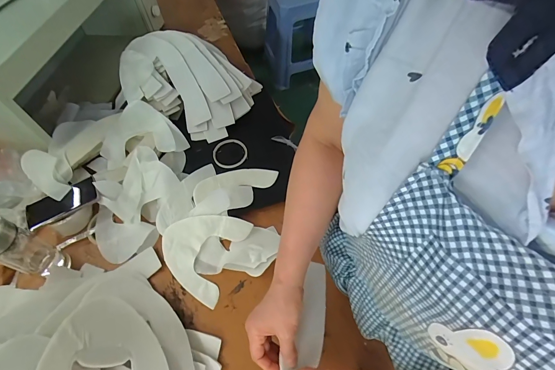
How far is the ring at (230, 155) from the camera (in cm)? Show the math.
Endpoints: (212, 153), (248, 153)
Real span ≈ 9.1 cm
Apparent span = 248 - 212 = 36 px
Focal length ≈ 300 px
Depth = focal length * real span / apparent span = 300 * 9.1 / 36 = 75.8 cm
